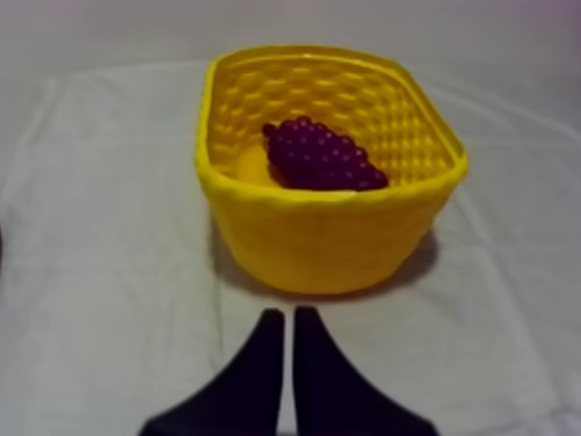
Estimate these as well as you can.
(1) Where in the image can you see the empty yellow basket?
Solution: This image doesn't seem to have an empty yellow basket in it.
(2) Can you see the basket? Return a boolean.
Solution: true
(3) does the point at <211, 361> sit further than 10 cm away from the lens
Return a boolean.
Solution: true
